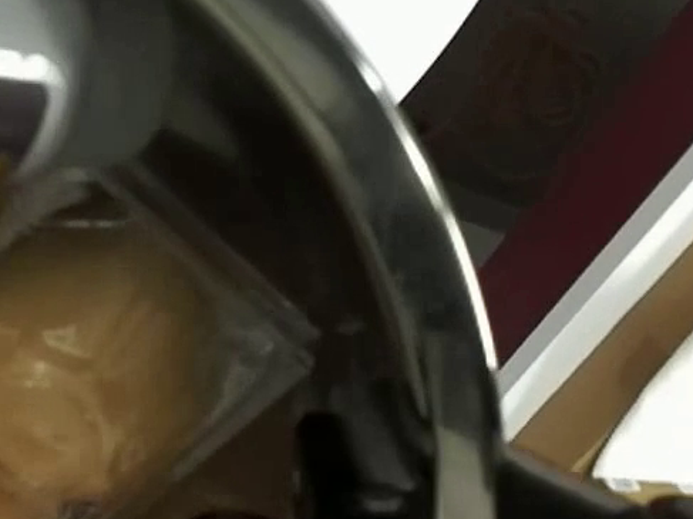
- pixel (604, 428)-pixel (565, 128) closer to camera: Pixel (604, 428).
- sensor-to-pixel (652, 111) distance: 104.5 cm.
- larger camera distance pixel (518, 101) or pixel (608, 434): Pixel (518, 101).
- spatial distance pixel (604, 428) to pixel (565, 128): 96.2 cm.
- pixel (655, 477) camera range: 114.0 cm.
- pixel (434, 98) camera distance: 182.8 cm.
